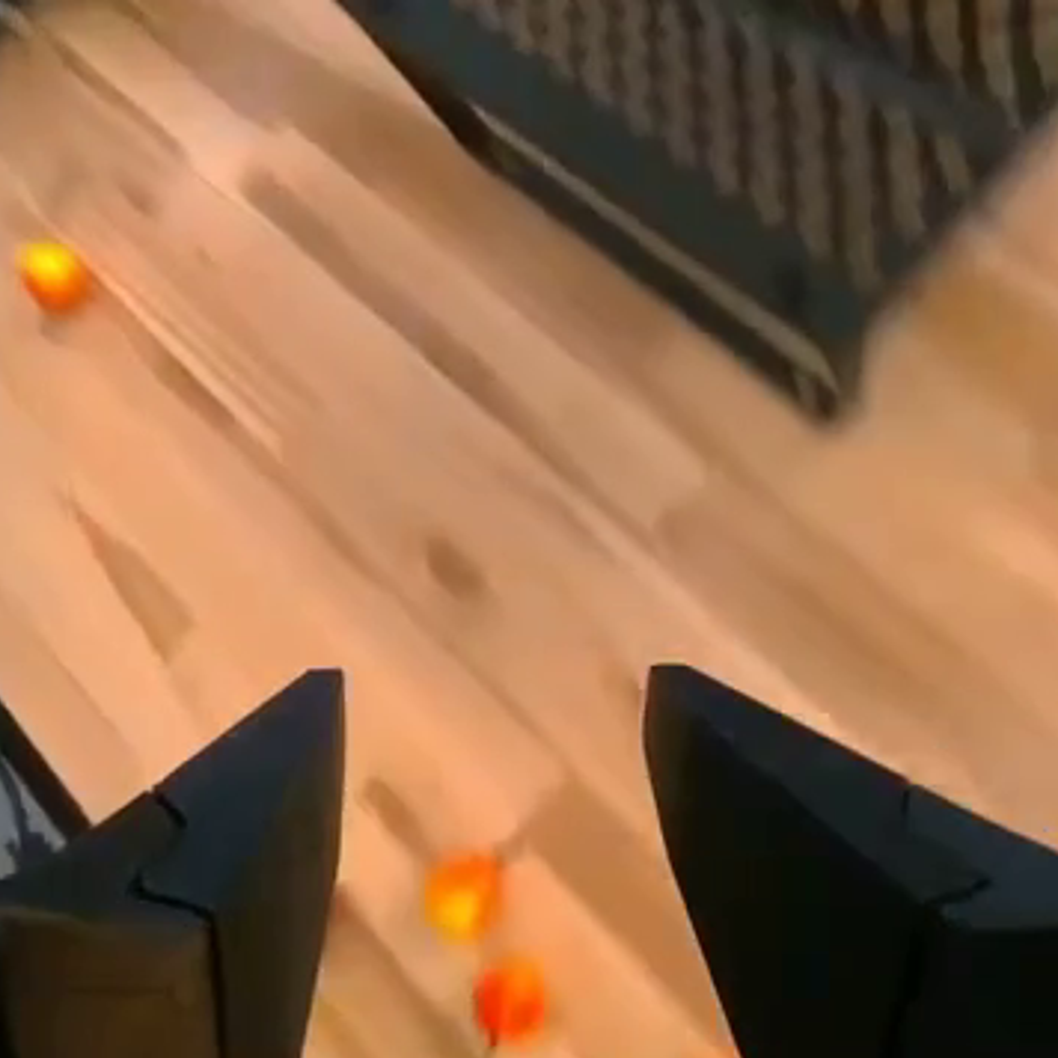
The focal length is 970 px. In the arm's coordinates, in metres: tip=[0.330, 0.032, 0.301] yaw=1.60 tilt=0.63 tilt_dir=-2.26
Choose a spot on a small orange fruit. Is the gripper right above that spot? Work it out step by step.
Small orange fruit: at (465, 881)
Going straight down, the gripper lands at: (828, 611)
Error right in the picture ≈ -0.146 m
Error up in the picture ≈ -0.120 m
Picture right, in the arm's axes = (cos(yaw), sin(yaw)) = (cos(1.60), sin(1.60)) = (-0.029, 1.000)
Picture up, in the arm's axes = (-sin(yaw), cos(yaw)) = (-1.000, -0.029)
Move = error right × picture right + error up × picture up = -0.146 × (-0.029, 1.000) + (-0.120) × (-1.000, -0.029) = (0.124, -0.143) m
New position = tip + move = (0.330, 0.032) + (0.124, -0.143) = (0.454, -0.111) m
Distance to move = √(0.124² + (-0.143)²) = 0.189 m
Lined up (within 0.02 m)? 0.189 ≥ 0.02, so no
